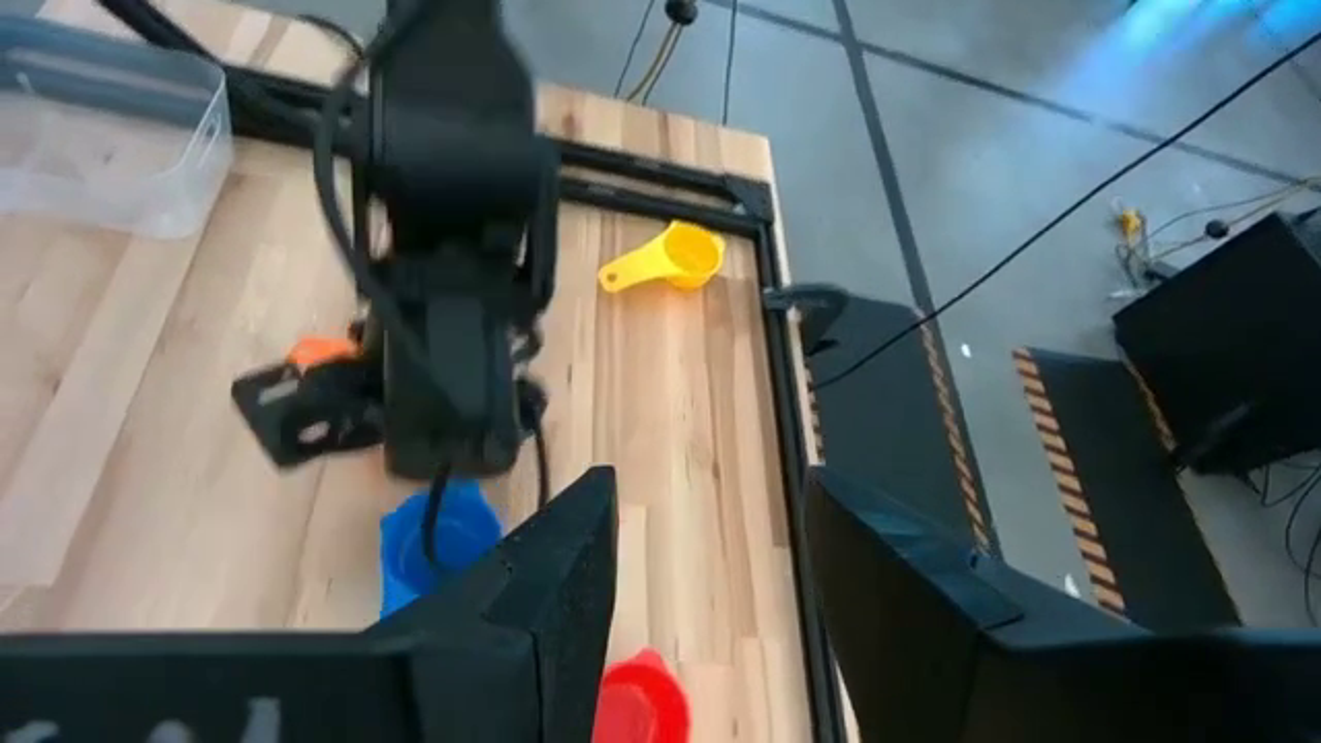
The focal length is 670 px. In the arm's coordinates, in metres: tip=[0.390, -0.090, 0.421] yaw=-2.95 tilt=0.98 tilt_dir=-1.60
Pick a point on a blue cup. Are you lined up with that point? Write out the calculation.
Blue cup: pixel (465, 535)
Spot straight below the gripper: (477, 737)
Error right in the picture ≈ -0.029 m
Error up in the picture ≈ 0.130 m
Picture right, in the arm's axes = (cos(yaw), sin(yaw)) = (cos(-2.95), sin(-2.95)) = (-0.982, -0.190)
Picture up, in the arm's axes = (-sin(yaw), cos(yaw)) = (0.190, -0.982)
Move = error right × picture right + error up × picture up = -0.029 × (-0.982, -0.190) + 0.130 × (0.190, -0.982) = (0.053, -0.122) m
Target = tip + move = (0.390, -0.090) + (0.053, -0.122) = (0.443, -0.212) m
Length of the move = √(0.053² + (-0.122)²) = 0.133 m
Lined up (within 0.02 m)? 0.133 ≥ 0.02, so no
